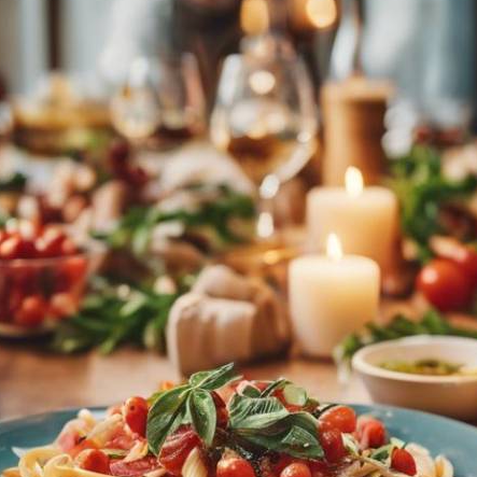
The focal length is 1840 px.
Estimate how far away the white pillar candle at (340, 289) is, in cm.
130.9
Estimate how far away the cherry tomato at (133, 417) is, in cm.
97.5
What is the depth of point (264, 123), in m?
1.47
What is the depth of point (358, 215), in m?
1.48
